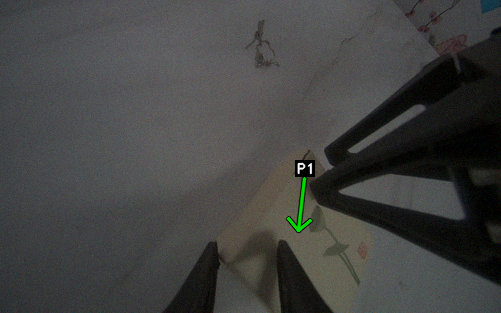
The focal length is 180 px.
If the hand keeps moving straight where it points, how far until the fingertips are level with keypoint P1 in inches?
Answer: approximately 0.5 inches
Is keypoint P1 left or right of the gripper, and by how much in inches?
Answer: right by 1.2 inches
